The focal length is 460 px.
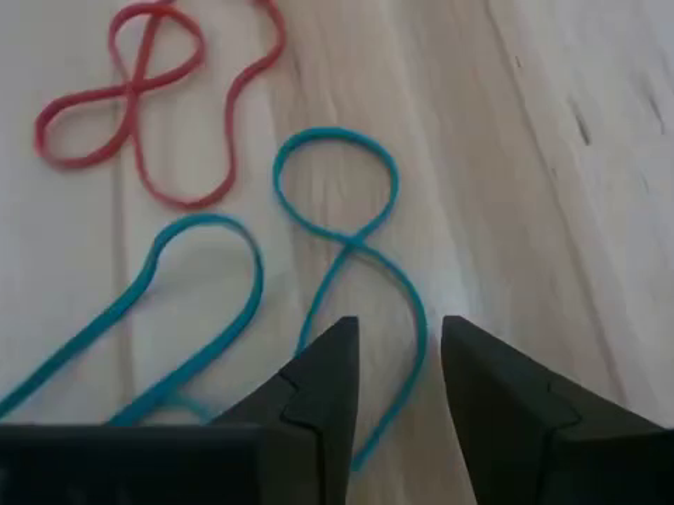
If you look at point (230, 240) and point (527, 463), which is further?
point (230, 240)

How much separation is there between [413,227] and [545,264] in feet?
0.126

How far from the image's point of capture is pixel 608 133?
0.454 feet

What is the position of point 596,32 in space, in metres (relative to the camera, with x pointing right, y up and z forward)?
(0.088, 0.074, 0.150)

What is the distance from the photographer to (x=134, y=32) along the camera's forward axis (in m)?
0.145

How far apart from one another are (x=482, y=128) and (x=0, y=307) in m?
0.142

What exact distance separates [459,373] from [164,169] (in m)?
0.097

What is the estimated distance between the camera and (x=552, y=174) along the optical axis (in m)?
0.134

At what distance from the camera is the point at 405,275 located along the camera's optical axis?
123 mm

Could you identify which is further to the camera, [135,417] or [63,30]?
[63,30]

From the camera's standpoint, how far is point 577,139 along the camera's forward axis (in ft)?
0.452

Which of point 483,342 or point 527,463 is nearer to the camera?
point 527,463

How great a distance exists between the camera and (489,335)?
0.092 meters

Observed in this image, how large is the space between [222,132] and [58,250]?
2.15 inches

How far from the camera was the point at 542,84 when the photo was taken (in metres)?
0.143

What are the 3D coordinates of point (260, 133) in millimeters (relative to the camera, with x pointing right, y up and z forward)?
(-22, 35, 136)

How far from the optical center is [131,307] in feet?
0.395

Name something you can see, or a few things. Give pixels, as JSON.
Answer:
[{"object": "teal band", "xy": [351, 244]}, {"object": "red band", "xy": [131, 90]}]
